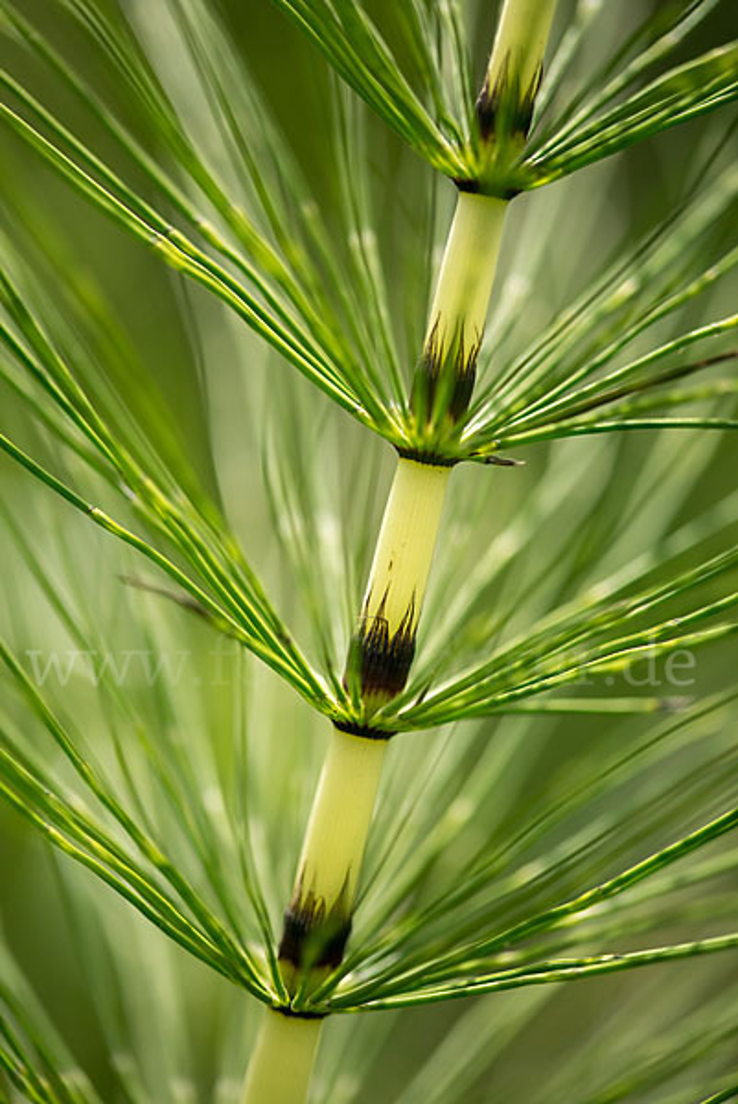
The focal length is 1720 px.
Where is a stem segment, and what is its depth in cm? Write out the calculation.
Location: (332, 858)
Endpoints: (295, 990), (359, 736)
Span in pixels = √((359 - 295)² + (990 - 736)²) = 262 px
Real span ≈ 4.0 cm
Distance = focal length · real span / span in pixels = 1720 · 4.0 / 262 = 26.3 cm
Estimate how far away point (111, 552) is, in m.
0.339
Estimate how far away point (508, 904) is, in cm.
29.5
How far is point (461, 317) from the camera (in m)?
0.244
